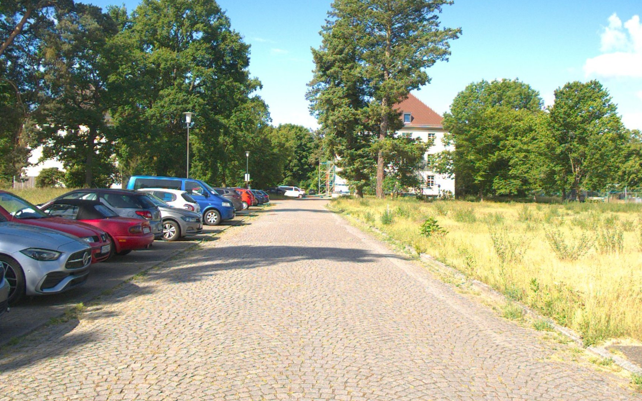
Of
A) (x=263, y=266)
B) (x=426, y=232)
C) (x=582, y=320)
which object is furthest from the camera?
(x=426, y=232)

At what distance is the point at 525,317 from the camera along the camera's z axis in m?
7.78

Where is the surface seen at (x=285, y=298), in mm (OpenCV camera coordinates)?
(-484, 1285, 8281)

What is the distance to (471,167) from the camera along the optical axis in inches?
2894

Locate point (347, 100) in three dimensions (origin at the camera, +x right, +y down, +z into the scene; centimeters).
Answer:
(291, -1070, 6717)

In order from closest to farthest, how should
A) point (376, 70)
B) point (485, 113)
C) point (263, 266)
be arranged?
point (263, 266), point (376, 70), point (485, 113)

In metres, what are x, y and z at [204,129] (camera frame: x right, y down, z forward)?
(-14.94, -8.70, 76.88)

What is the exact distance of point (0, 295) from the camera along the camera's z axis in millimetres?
6154

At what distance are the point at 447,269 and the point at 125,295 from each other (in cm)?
644

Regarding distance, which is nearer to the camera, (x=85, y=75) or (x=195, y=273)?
(x=195, y=273)

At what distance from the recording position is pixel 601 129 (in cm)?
5394

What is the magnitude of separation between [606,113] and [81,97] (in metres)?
51.5

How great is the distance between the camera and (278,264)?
39.8ft

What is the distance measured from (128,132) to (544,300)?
201 ft

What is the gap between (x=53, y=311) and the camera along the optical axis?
7.66m

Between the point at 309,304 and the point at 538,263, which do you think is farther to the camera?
the point at 538,263

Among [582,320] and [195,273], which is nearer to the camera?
[582,320]

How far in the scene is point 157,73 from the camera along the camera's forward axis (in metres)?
79.1

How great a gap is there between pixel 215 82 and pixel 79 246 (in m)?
66.9

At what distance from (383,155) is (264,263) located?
178ft

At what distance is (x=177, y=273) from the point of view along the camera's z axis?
1095 centimetres

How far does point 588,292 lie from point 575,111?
170ft

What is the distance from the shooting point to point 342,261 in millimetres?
12779
